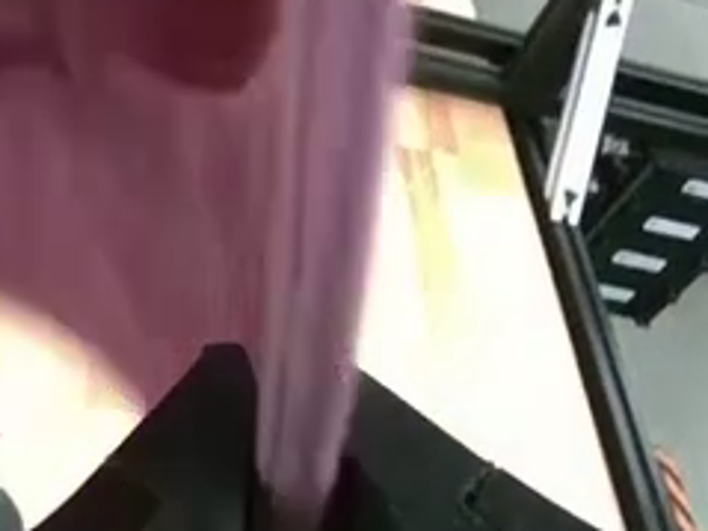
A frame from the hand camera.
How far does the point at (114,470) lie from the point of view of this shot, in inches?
2.8 inches.
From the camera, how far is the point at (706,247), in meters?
0.882 meters.
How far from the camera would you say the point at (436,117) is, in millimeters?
722 millimeters.
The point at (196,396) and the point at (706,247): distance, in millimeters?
851 millimeters.
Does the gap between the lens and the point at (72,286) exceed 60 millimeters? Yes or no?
Yes.
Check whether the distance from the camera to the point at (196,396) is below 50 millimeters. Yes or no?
No.
